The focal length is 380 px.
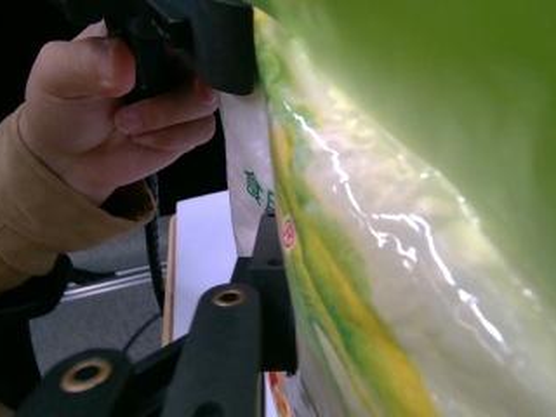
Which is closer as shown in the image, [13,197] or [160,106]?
[160,106]

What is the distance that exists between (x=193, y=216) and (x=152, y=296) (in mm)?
983

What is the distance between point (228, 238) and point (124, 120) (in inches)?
10.16

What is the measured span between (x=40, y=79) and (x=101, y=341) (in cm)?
124.5

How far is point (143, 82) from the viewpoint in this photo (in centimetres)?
17.4

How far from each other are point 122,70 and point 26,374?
1.507ft

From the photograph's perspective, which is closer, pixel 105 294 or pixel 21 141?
pixel 21 141

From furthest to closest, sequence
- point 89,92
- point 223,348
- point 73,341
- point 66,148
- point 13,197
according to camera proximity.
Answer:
point 73,341
point 13,197
point 66,148
point 89,92
point 223,348

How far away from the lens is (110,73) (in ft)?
0.488

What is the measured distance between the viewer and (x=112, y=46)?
0.485 ft

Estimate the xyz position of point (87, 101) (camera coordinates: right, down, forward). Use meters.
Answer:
(-0.086, -0.049, 0.176)

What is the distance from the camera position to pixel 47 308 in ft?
1.337

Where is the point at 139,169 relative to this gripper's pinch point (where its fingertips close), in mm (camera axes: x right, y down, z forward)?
(-93, -31, 105)

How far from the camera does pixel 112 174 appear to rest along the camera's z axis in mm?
214

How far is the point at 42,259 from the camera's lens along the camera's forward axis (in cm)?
25.8

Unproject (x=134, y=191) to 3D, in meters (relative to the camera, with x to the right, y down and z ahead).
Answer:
(-0.094, -0.011, 0.254)

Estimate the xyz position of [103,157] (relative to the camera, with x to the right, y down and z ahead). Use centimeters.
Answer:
(-9.3, -2.8, 20.8)

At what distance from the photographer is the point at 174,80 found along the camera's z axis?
0.183 metres

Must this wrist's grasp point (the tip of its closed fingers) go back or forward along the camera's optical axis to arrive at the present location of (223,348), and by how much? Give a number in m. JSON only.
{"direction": "back", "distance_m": 0.053}

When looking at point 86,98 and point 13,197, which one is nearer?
point 86,98

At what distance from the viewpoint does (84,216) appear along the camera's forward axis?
0.749ft

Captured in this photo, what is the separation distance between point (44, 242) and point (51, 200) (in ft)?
0.111

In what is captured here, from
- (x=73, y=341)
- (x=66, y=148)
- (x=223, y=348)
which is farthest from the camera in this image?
(x=73, y=341)

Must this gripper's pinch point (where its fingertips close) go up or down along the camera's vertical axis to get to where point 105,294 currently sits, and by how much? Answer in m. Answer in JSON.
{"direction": "down", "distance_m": 0.299}

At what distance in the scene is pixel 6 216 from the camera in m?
0.227

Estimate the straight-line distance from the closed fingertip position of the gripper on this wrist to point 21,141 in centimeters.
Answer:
17.9

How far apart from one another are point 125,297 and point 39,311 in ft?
3.331
